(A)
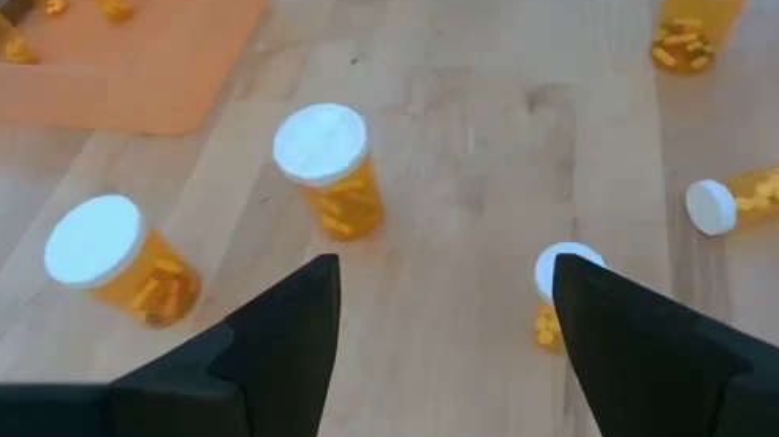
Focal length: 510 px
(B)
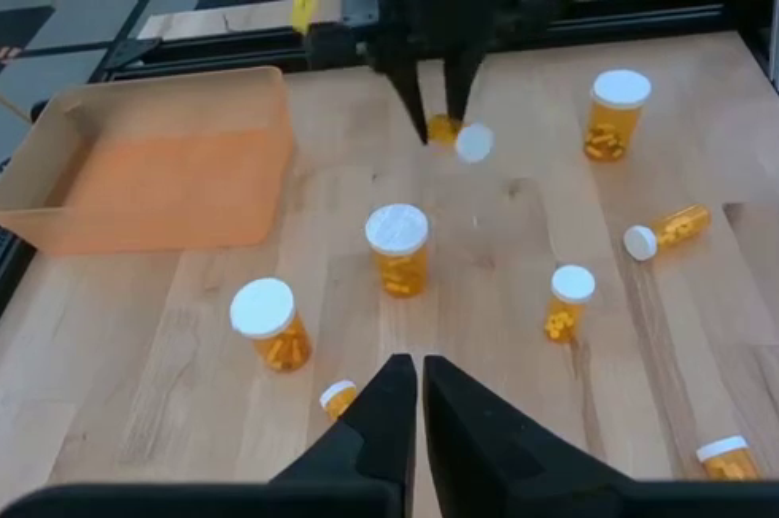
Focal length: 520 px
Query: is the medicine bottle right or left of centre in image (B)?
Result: left
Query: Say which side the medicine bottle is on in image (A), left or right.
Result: left
